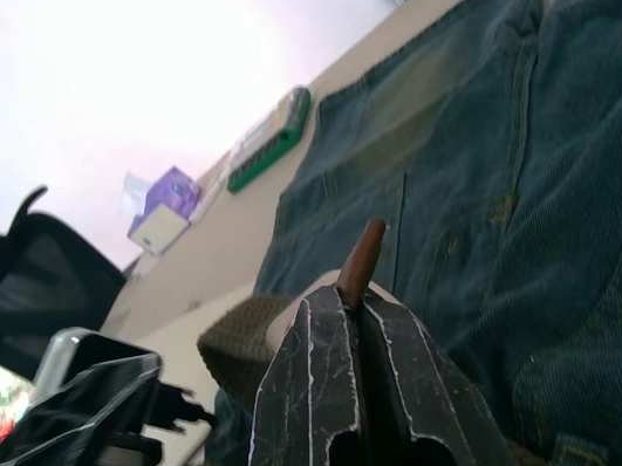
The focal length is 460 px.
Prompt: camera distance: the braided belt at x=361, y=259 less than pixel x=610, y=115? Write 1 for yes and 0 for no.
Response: 1

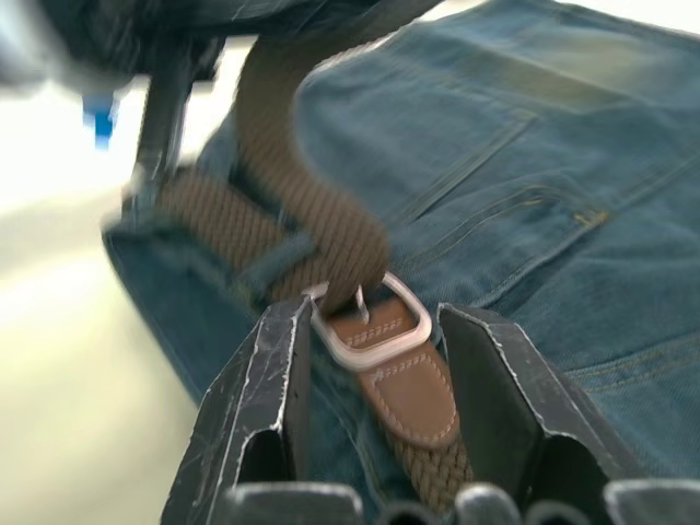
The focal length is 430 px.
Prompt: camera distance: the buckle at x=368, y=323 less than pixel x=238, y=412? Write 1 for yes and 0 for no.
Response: 0

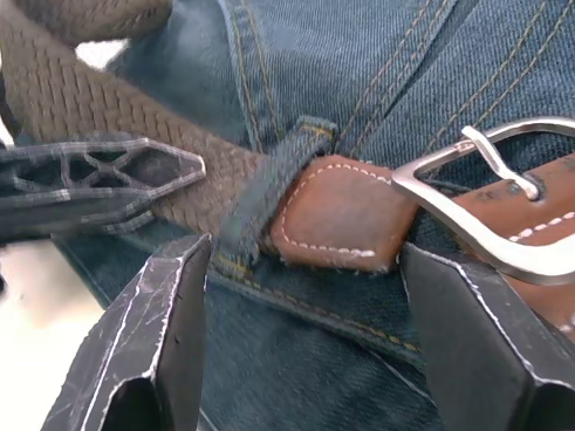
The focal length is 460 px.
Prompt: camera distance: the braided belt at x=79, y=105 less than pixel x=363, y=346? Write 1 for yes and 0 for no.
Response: 0

